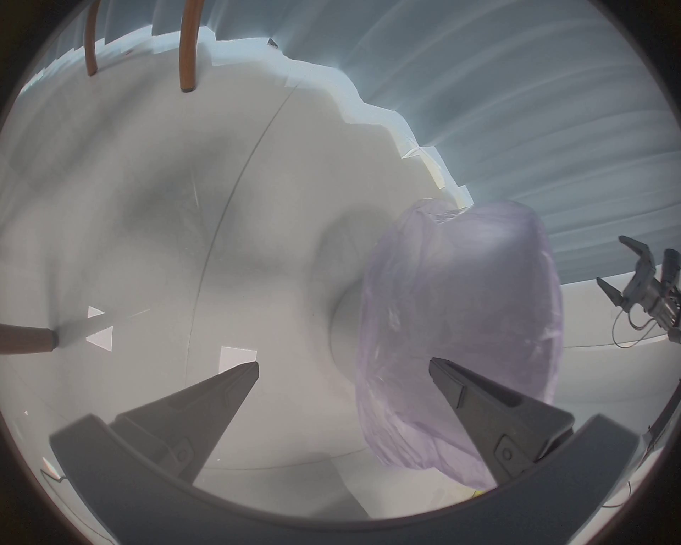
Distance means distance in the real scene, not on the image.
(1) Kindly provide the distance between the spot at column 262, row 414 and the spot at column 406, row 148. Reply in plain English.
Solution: Going straight from the spot at column 262, row 414 to the spot at column 406, row 148 covers 67.5 centimeters.
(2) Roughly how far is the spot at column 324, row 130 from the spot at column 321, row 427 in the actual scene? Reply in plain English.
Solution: The actual distance between the spot at column 324, row 130 and the spot at column 321, row 427 is close to 51.2 centimeters.
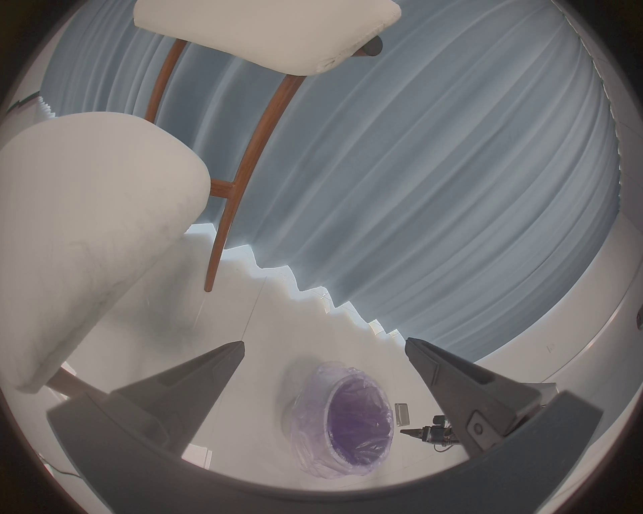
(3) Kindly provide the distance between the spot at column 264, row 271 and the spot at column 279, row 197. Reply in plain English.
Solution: Going straight from the spot at column 264, row 271 to the spot at column 279, row 197 covers 32.6 centimeters.
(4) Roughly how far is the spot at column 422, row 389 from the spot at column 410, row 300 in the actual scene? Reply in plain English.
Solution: The actual distance between the spot at column 422, row 389 and the spot at column 410, row 300 is close to 65.0 centimeters.
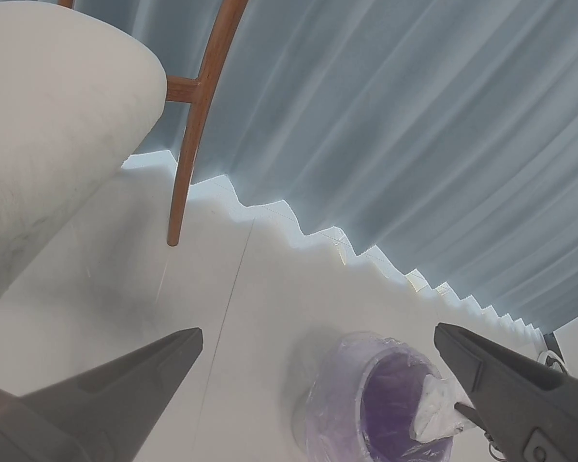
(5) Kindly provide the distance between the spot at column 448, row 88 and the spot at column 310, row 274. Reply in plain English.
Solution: Going straight from the spot at column 448, row 88 to the spot at column 310, row 274 covers 59.8 centimeters.
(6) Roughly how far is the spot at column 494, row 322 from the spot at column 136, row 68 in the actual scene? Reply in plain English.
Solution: The actual distance between the spot at column 494, row 322 and the spot at column 136, row 68 is close to 162.0 centimeters.
